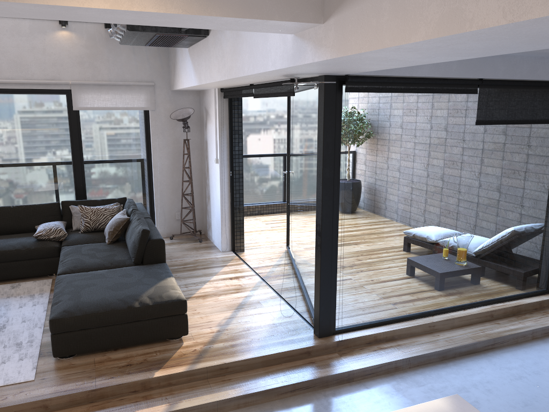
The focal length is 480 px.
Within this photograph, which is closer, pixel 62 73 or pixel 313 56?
pixel 313 56

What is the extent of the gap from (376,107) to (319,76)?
0.52m

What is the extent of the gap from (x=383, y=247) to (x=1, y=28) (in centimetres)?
510

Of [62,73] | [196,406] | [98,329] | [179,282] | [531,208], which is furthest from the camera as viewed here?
[62,73]

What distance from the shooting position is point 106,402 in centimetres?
317

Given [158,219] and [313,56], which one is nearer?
[313,56]

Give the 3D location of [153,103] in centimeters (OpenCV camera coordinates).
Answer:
(-164, -148, 641)

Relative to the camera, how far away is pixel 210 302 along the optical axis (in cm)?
455

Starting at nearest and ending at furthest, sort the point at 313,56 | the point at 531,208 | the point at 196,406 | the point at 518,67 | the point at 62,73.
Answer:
the point at 313,56 → the point at 196,406 → the point at 518,67 → the point at 531,208 → the point at 62,73

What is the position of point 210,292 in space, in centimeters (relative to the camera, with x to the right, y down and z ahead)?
(-65, 80, 481)

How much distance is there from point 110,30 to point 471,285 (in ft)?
13.8

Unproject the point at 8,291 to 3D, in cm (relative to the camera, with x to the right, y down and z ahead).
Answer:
(-269, 79, 481)

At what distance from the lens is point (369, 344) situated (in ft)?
12.9

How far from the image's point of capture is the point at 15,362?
11.4 ft

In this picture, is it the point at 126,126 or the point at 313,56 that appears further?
the point at 126,126

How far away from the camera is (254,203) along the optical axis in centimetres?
845

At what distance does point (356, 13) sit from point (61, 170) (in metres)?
5.27

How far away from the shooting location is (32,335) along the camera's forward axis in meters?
3.89

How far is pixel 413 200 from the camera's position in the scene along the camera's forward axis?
3963 millimetres

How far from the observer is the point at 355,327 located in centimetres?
398

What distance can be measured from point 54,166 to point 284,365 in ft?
14.1

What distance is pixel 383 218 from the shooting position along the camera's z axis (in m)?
3.89

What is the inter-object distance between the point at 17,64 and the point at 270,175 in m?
4.22
